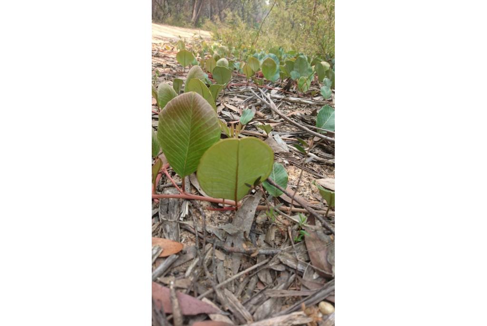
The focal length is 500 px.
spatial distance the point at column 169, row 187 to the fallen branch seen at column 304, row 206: 166 mm
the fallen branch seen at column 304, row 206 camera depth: 587 mm
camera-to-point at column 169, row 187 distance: 617 mm
